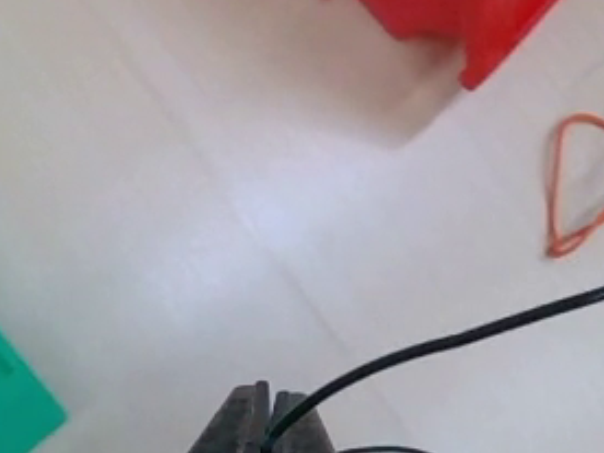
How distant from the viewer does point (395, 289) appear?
250mm

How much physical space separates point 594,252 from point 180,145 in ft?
0.444

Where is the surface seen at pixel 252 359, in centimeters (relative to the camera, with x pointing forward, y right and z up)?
(23.2, -1.3, -3.7)

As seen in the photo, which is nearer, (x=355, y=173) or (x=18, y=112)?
(x=18, y=112)

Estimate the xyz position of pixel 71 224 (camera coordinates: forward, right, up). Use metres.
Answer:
(0.226, -0.061, 0.000)

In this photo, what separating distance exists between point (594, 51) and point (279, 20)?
11.1 cm

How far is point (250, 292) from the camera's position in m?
0.237

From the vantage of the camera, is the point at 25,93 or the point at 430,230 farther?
the point at 430,230

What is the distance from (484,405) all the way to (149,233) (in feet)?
0.359

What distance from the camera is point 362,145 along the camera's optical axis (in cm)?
25.8

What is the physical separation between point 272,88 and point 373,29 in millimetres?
40

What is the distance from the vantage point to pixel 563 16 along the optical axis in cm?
29.4

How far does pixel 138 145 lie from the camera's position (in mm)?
238

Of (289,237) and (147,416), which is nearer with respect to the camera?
(147,416)

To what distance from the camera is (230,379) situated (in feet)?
0.751

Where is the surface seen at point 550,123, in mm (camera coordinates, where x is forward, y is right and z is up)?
(282, 81, 33)

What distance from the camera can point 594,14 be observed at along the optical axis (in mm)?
298

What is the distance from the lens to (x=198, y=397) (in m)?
0.225

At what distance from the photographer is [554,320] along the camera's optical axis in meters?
0.264

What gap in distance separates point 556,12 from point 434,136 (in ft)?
0.223

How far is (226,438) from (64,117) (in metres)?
0.143
